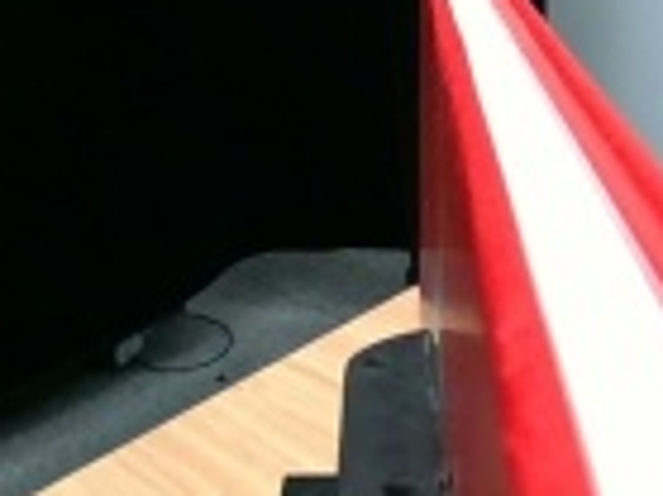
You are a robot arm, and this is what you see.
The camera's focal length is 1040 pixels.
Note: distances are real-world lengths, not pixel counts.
For the log: distance between point (236, 245) and point (236, 407)?
Answer: 1.25 metres
i need the depth for point (360, 207)
Answer: 1.83 metres
Length of the straight line joining point (40, 202) and point (360, 207)?
Answer: 0.55 metres
the depth at point (264, 441)?
Answer: 0.53 metres
Find the distance between point (236, 407) and the camera.
Answer: 0.57 metres
What's the camera's distance to point (398, 202)?
Answer: 1.77 metres
